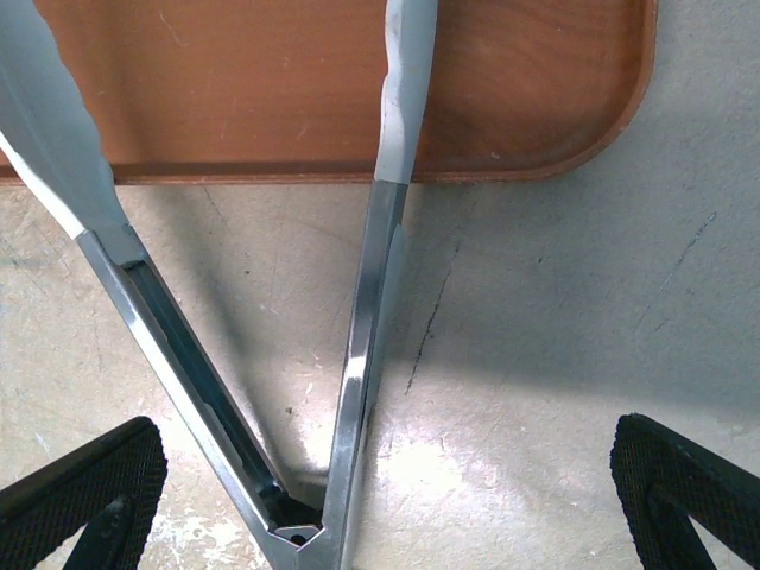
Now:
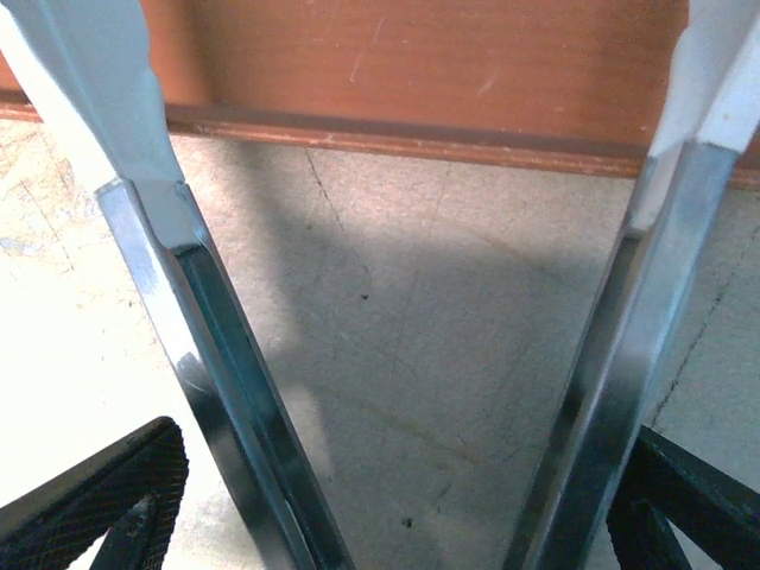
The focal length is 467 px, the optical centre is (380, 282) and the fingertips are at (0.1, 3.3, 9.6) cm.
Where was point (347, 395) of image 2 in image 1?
[244, 334]
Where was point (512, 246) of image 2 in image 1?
[331, 230]
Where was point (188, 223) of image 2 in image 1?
[133, 248]
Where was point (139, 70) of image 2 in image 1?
[94, 159]
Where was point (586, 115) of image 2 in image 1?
[361, 145]
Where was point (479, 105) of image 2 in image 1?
[298, 145]
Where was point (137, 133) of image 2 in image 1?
[96, 197]
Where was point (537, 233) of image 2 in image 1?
[345, 220]
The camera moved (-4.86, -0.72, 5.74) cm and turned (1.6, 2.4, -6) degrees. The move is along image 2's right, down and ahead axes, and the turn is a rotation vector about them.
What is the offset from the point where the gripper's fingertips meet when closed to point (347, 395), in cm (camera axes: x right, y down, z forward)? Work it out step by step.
In image 1: (244, 334)
Lens distortion: small
Without the rotation = (244, 334) rotated by (-1.6, -2.4, 6) degrees = (217, 332)
Parallax in x = 217 − 347 = -130 px
Pixels from centre = 217 − 380 = -163 px
Depth = (focal length × move right − pixels from centre × move ahead) ÷ parallax = (467 × (-4.86) − (-163) × 5.74) ÷ (-130) = (-2269.62 − (-935.62)) ÷ (-130) = -1334 ÷ (-130) = 10.3 cm
Right of the camera = (x − centre x) × depth ÷ focal length = (347 − 380) × 10.3 ÷ 467 = -0.7 cm
Down from the camera = (y − centre y) × depth ÷ focal length = (395 − 282) × 10.3 ÷ 467 = 2.5 cm
From the fingertips = (right, down, depth) − fingertips = (-0.7, 2.5, 10.3) − (0.1, 3.3, 9.6) = (-0.8, -0.8, 0.7) cm
Would the fingertips close on that exact spot? maybe
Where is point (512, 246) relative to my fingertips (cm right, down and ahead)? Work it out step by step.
In image 1: (331, 230)
Lens distortion: small
Without the rotation = (331, 230) rotated by (-1.6, -2.4, 6) degrees = (316, 237)
Parallax in x = 316 − 512 = -196 px
Pixels from centre = 316 − 380 = -64 px
Depth = (focal length × move right − pixels from centre × move ahead) ÷ parallax = (467 × (-4.86) − (-64) × 5.74) ÷ (-196) = (-2269.62 − (-367.36)) ÷ (-196) = -1902.26 ÷ (-196) = 9.7 cm
Right of the camera = (x − centre x) × depth ÷ focal length = (512 − 380) × 9.7 ÷ 467 = 2.7 cm
Down from the camera = (y − centre y) × depth ÷ focal length = (246 − 282) × 9.7 ÷ 467 = -0.7 cm
From the fingertips = (right, down, depth) − fingertips = (2.7, -0.7, 9.7) − (0.1, 3.3, 9.6) = (2.6, -4.0, 0.1) cm
Would the fingertips close on that exact spot? no
